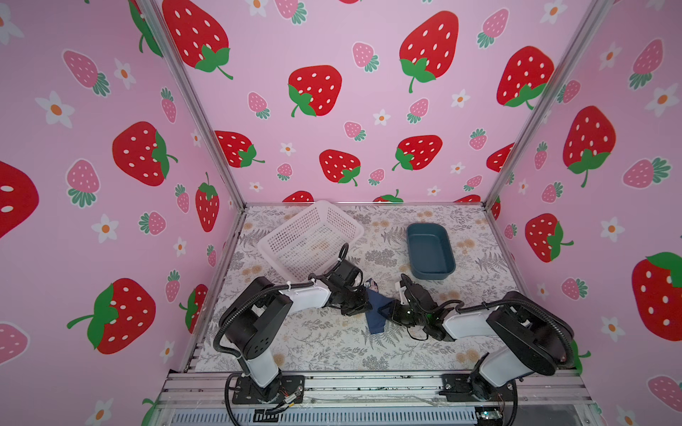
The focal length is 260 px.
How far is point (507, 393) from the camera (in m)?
0.74
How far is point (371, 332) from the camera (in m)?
0.86
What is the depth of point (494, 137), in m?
1.03
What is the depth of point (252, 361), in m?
0.54
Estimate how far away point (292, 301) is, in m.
0.50
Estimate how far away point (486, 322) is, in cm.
50.2
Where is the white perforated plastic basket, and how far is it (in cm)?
(307, 245), 107.9 cm
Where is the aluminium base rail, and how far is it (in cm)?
(367, 387), 76.9 cm
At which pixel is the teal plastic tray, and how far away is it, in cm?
(429, 246), 108.4 cm
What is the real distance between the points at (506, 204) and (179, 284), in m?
1.35
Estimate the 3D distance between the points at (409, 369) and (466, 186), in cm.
84.2
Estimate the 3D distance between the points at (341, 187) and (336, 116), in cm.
33.6
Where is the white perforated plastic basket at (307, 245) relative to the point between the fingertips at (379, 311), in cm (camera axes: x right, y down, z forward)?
-28.2, -21.5, 17.9
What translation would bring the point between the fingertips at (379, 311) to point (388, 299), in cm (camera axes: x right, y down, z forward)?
3.4, -3.4, 2.2
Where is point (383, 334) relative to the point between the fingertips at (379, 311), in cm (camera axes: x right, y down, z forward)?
0.7, 6.3, -4.5
